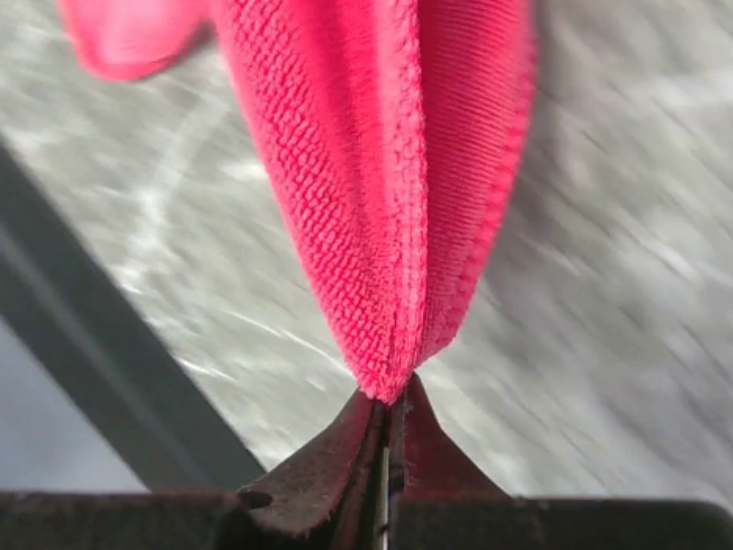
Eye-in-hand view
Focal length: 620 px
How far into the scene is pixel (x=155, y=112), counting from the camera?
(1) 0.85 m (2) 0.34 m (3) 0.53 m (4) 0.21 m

4

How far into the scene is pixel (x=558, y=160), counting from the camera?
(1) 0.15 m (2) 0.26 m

1

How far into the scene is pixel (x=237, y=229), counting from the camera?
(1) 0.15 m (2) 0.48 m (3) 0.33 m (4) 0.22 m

4

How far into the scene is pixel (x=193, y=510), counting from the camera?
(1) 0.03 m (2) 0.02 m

1

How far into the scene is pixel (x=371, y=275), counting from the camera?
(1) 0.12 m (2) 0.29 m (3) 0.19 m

1

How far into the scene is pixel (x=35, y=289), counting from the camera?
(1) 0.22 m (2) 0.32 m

2

